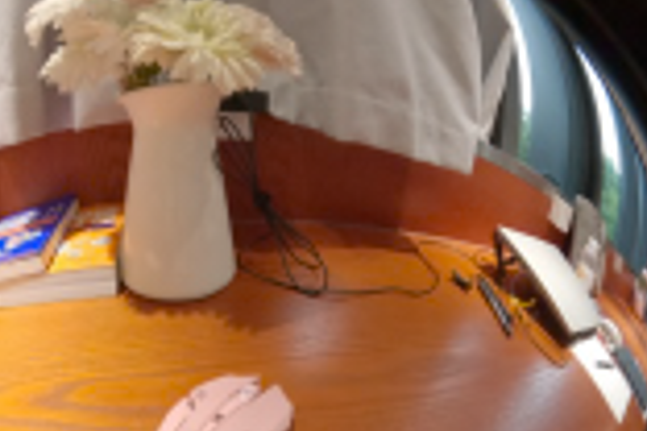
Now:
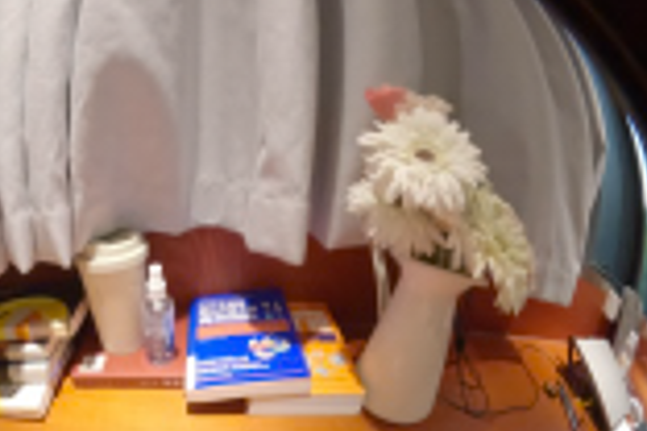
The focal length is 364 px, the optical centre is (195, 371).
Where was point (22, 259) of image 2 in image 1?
out of view
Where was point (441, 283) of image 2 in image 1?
[153, 107]
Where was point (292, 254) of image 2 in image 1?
[8, 137]
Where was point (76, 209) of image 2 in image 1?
out of view
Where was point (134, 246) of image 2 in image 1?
out of view
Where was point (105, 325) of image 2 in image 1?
out of view
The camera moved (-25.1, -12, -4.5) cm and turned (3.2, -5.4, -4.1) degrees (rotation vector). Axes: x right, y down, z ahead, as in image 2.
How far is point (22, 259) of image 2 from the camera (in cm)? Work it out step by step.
Match in image 1: out of view, so can't triangulate
Estimated depth ~ 34.5 cm
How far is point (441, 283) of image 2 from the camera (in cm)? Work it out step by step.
Match in image 1: (153, 107)
Lens distortion: too large to triangulate
Estimated depth ~ 30.3 cm
